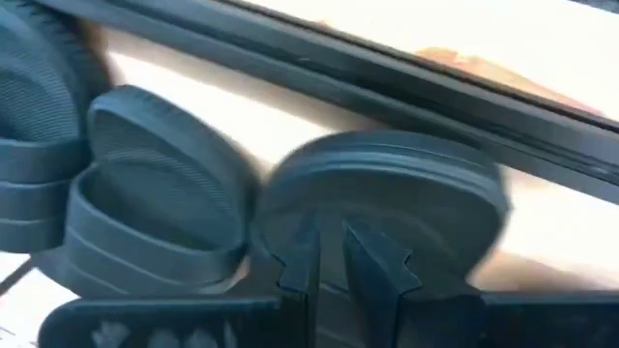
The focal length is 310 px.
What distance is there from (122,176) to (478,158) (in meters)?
0.161

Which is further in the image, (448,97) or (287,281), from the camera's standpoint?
(448,97)

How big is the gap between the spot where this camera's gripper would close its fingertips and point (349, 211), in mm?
13

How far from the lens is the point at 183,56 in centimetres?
13.6

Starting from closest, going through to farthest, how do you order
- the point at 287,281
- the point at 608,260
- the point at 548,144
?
the point at 287,281 → the point at 548,144 → the point at 608,260

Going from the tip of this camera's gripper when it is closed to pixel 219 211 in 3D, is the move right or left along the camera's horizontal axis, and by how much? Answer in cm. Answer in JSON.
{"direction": "left", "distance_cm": 5.3}

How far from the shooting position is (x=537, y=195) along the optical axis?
0.401 ft

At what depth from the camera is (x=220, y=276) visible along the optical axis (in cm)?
16.6

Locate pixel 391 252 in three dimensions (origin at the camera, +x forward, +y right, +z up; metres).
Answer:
(0.076, 0.020, -0.019)

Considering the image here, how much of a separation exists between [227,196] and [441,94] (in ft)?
0.321

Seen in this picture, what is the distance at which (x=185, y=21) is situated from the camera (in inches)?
4.75

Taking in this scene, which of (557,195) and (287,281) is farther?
(557,195)

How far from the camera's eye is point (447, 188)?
10.3cm

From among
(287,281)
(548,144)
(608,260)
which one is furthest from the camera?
(608,260)

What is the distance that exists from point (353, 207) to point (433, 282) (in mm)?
57

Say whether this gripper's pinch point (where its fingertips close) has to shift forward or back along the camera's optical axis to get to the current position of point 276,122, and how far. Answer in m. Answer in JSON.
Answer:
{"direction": "forward", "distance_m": 0.031}

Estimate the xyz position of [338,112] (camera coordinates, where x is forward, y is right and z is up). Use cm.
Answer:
(12.8, 1.3, 2.5)

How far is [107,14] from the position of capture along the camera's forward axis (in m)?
0.127

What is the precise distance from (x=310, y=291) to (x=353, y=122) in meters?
0.082

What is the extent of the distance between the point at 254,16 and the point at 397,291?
10.1 centimetres

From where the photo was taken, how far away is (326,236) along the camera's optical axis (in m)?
0.128

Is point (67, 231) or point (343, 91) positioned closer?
point (343, 91)

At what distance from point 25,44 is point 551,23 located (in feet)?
0.658

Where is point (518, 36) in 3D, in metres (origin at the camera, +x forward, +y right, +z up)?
(0.097, 0.066, 0.043)

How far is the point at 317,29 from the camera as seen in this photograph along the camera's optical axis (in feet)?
0.367

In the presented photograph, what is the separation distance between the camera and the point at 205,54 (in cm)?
12.4

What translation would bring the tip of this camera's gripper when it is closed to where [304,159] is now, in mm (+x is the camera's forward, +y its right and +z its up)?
(8, -12, 24)
